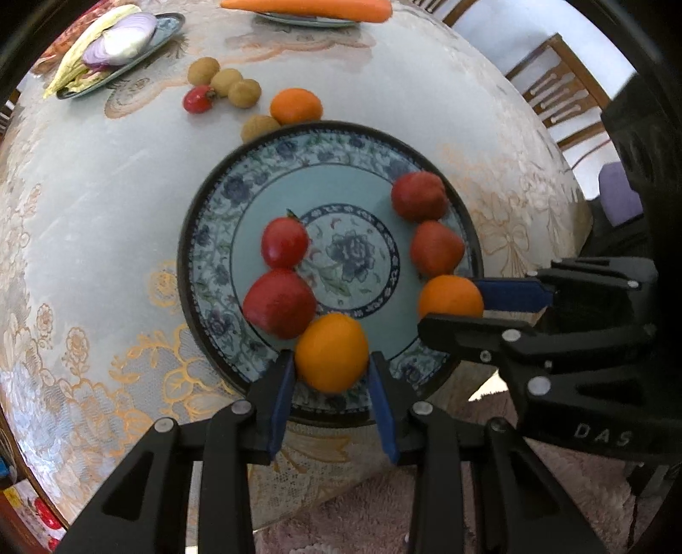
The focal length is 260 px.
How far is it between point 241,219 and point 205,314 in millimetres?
55

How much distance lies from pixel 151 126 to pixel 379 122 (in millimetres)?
181

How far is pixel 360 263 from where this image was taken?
147 mm

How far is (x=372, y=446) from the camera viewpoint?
14.2cm

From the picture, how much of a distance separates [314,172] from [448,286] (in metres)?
0.102

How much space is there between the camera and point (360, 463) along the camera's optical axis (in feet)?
0.455

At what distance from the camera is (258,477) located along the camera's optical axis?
0.411 ft

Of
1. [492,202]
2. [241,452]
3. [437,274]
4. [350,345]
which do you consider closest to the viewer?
[241,452]

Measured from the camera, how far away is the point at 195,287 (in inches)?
4.61

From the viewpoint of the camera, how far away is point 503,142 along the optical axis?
0.687 ft

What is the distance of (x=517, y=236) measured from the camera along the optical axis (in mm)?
190

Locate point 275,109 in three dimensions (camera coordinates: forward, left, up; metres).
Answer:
(0.133, 0.034, 0.115)

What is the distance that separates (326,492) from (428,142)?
272 mm

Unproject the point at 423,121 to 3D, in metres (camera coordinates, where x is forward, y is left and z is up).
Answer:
(0.184, -0.083, 0.150)

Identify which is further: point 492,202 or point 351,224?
point 492,202

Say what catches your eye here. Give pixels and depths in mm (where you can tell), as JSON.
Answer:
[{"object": "small tomato", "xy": [284, 241], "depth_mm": 120}, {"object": "carrot", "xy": [307, 6]}, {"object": "larger red fruit", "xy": [279, 304], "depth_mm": 109}, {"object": "counter", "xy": [106, 204]}, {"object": "blue-patterned plate", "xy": [298, 154], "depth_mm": 143}]

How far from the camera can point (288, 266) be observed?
124 mm

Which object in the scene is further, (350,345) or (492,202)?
(492,202)
